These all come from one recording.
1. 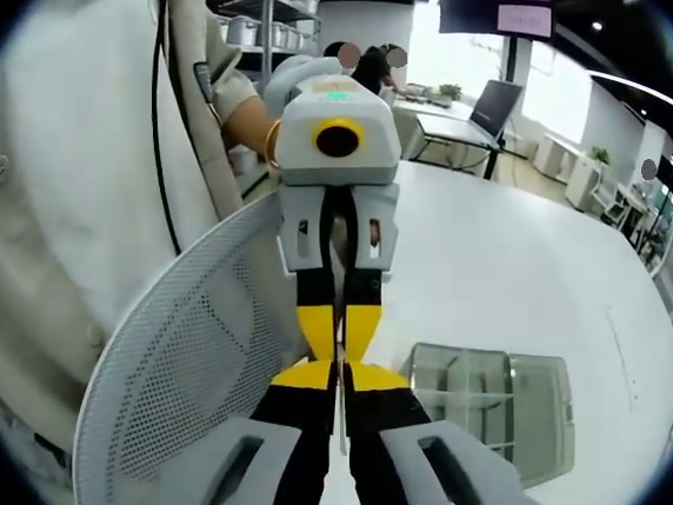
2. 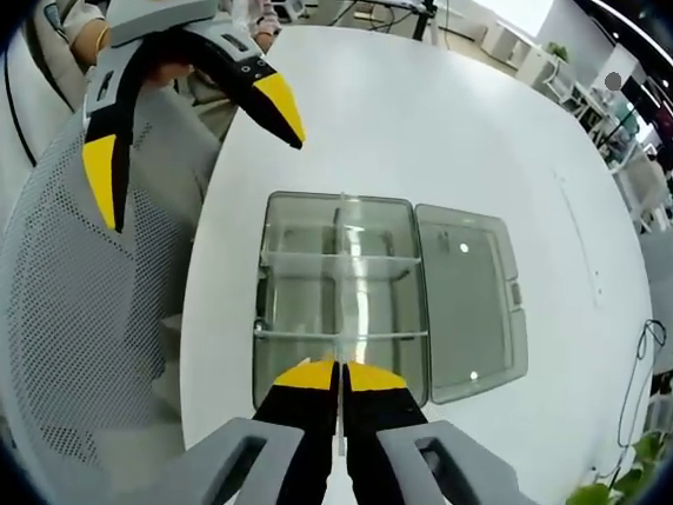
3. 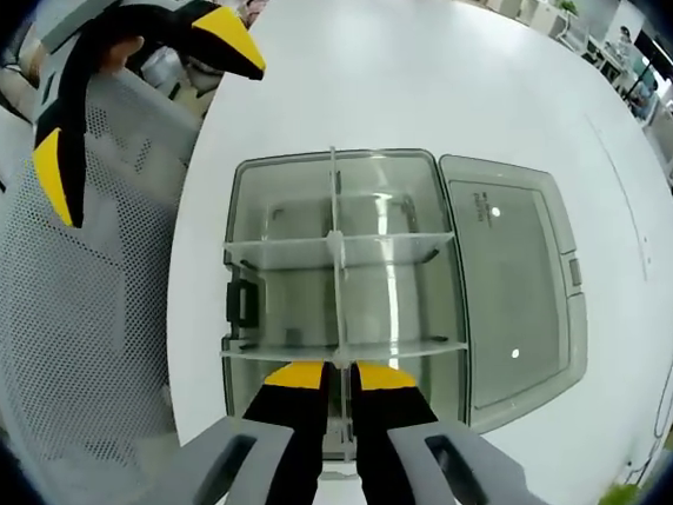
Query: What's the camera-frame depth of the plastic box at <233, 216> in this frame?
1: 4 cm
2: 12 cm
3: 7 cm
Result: 2
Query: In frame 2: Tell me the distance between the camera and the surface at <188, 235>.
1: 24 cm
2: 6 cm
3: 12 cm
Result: 1
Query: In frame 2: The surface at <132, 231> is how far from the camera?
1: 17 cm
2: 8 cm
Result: 1
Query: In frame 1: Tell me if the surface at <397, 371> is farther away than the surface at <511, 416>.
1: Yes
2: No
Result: 1
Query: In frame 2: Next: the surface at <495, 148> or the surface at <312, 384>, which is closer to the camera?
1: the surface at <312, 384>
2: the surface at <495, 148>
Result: 1
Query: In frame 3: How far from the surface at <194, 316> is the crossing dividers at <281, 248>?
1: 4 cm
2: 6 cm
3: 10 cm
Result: 3
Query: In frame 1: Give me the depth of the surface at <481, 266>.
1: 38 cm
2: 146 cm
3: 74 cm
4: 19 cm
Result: 1
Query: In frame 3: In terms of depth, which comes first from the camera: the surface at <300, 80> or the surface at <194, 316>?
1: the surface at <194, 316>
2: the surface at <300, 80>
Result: 1
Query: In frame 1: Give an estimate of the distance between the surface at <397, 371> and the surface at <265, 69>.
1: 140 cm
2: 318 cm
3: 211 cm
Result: 3
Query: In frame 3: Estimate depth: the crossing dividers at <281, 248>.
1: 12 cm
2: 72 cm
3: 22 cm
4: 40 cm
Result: 1
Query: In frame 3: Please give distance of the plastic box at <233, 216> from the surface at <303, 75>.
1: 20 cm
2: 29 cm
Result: 1
